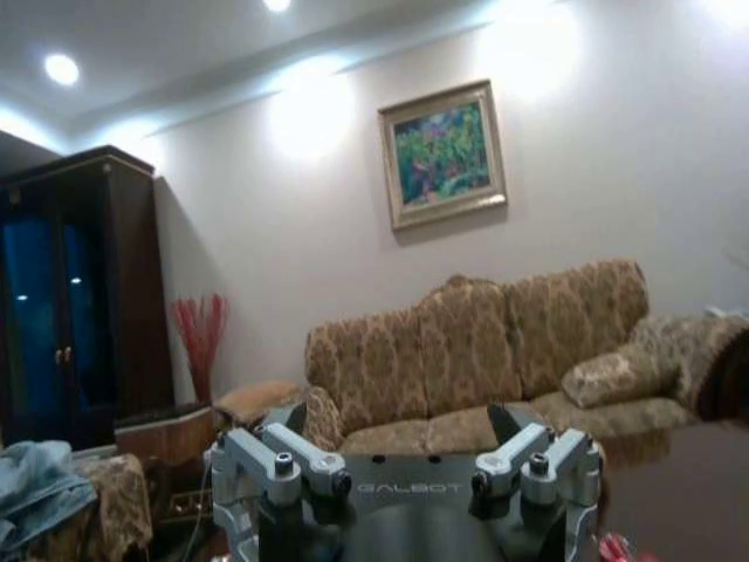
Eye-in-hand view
From the camera, how far is the framed painting in feet? Tell me briefly. Depth: 8.7 feet.
From the camera, how far is the sofa in feet? Tell me briefly. Depth: 7.3 feet.
Hey, how wide's the framed painting in feet? Tell me briefly. Around 2.6 feet across.
